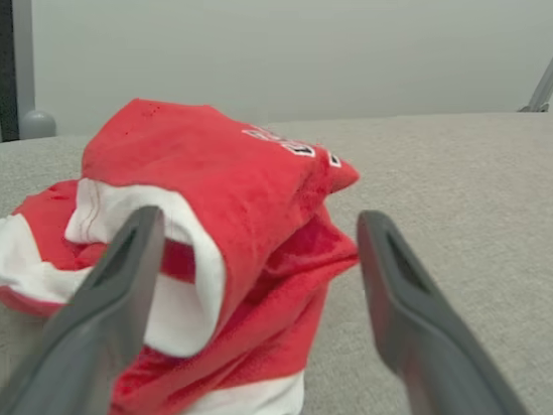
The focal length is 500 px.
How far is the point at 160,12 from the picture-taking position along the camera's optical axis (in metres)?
0.60

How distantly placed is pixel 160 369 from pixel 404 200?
225 mm

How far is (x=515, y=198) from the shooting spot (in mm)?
367

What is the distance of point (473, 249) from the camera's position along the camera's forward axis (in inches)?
11.91

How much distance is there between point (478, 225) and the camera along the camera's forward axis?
0.33m

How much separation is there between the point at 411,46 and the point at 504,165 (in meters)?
0.49

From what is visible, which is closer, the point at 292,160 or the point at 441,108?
the point at 292,160

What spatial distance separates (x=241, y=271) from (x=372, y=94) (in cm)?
78.0

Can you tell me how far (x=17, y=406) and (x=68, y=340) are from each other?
0.01 metres

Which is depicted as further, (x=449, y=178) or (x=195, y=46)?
(x=195, y=46)

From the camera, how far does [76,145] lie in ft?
1.19

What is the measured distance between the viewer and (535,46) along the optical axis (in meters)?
1.02

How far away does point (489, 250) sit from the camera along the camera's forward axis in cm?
30.4

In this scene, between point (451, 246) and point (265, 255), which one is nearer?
point (265, 255)

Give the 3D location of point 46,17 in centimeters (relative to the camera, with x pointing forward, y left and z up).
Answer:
(54.1, 25.8, 21.2)

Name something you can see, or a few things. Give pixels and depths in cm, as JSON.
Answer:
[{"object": "red-and-white garment", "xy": [219, 191], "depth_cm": 14.7}]

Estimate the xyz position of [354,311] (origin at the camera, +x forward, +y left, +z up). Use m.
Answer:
(0.241, -0.037, -0.050)

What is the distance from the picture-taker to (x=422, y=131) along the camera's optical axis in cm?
46.0
